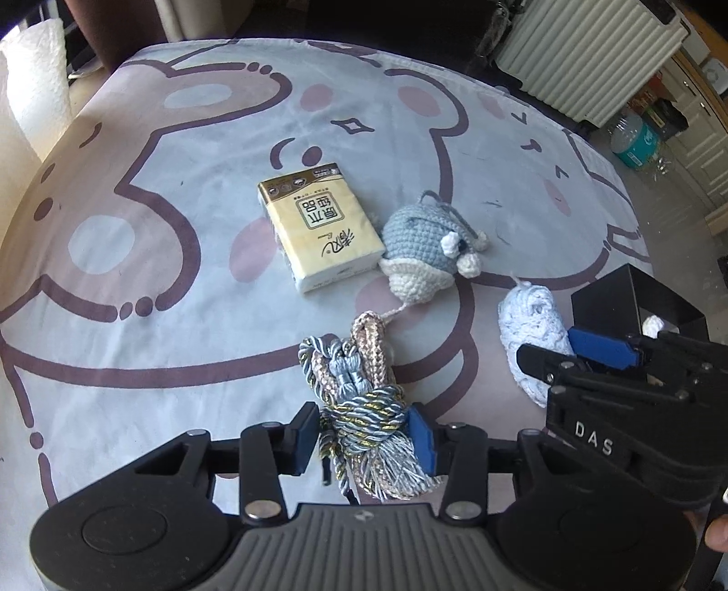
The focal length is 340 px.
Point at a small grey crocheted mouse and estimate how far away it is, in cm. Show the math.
Location: (431, 245)
Opposite edges: (401, 208), (453, 284)
Size in the image = √((453 − 401)² + (284 − 208)²) = 92 px
Actual size ≈ 5.4 cm
Depth = focal length × actual size ÷ size in the image = 340 × 5.4 ÷ 92 = 20.0 cm
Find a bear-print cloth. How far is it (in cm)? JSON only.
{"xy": [153, 313], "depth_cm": 17.7}
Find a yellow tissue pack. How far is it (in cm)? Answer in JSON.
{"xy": [327, 237], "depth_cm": 18.7}
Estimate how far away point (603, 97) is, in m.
0.519
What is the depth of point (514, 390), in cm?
21.9
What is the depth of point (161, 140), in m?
0.211
